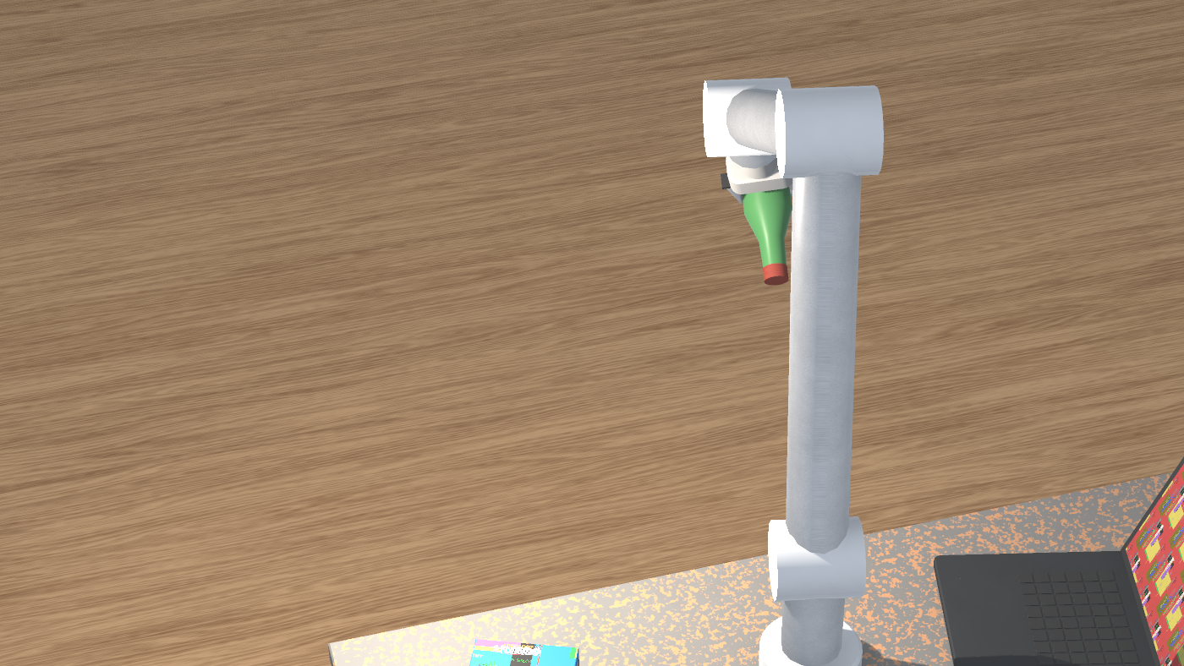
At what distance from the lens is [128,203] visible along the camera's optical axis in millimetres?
4762

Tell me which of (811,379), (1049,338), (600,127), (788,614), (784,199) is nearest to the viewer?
(811,379)

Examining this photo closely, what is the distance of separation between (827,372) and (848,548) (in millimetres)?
220

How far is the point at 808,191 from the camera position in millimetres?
2250

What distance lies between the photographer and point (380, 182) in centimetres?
481.2

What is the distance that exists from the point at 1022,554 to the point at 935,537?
0.106m

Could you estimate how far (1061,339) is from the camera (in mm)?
4349

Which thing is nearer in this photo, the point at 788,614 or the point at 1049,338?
the point at 788,614

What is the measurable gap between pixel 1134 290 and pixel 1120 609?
193.6 cm

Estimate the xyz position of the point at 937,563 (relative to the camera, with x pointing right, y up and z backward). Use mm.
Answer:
(408, -272, -2699)

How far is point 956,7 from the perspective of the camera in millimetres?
5366

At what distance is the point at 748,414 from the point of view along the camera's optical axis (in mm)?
4184

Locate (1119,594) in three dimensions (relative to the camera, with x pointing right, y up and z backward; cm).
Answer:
(61.2, -30.4, -265.3)

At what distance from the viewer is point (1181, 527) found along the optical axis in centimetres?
258.6

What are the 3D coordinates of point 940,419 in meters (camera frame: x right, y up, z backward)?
(0.634, -0.158, -4.165)

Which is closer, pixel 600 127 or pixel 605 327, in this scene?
pixel 605 327

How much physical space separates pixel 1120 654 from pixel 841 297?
0.594m

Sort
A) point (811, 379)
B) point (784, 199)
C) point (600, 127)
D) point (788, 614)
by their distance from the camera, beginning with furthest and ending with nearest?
point (600, 127), point (784, 199), point (788, 614), point (811, 379)

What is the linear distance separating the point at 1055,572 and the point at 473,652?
0.691 metres

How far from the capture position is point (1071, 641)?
2594mm

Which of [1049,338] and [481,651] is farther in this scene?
[1049,338]

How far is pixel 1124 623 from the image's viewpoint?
2614 millimetres

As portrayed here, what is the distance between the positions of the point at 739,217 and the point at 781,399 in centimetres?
59.4
